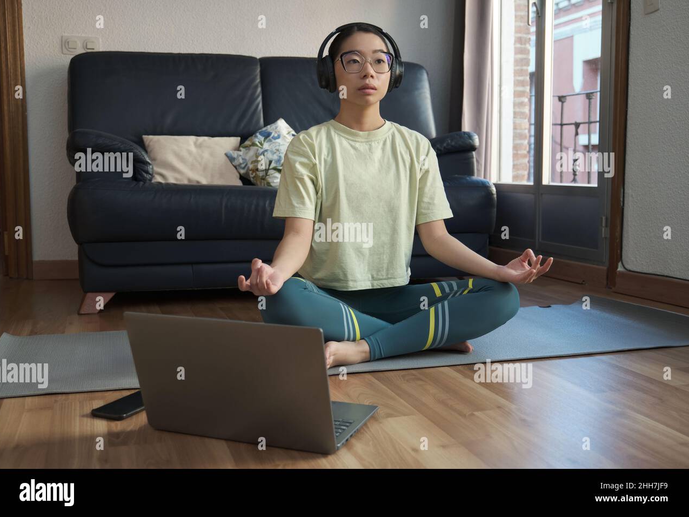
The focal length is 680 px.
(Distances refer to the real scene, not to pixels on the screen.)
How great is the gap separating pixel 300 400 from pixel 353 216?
0.66 m

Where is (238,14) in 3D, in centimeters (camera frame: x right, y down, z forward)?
(-55, -126, 351)

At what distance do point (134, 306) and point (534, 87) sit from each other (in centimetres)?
223

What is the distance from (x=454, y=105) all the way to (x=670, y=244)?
65.8 inches

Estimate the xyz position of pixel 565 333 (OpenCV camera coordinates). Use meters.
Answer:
(0.63, 0.21, 1.94)

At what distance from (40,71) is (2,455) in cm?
262

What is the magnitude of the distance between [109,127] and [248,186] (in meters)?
0.84

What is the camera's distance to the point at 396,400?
1.37 m

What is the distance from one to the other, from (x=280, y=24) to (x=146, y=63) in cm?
81

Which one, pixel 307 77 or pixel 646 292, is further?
pixel 307 77

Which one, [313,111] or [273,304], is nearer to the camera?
[273,304]

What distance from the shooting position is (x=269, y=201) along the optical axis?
2527mm

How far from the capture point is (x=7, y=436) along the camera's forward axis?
3.84 feet

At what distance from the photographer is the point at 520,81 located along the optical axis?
3.60 metres

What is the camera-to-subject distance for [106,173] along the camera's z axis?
2.54 metres

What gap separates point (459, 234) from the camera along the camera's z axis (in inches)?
110

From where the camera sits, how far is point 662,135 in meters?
2.49

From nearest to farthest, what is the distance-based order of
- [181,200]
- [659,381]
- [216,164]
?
[659,381] < [181,200] < [216,164]

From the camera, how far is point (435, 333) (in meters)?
1.63

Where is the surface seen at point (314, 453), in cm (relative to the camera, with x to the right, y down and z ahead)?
(-5, 31, 109)

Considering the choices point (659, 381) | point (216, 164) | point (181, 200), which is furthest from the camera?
point (216, 164)

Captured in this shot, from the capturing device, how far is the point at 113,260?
240cm

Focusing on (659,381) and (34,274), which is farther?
(34,274)
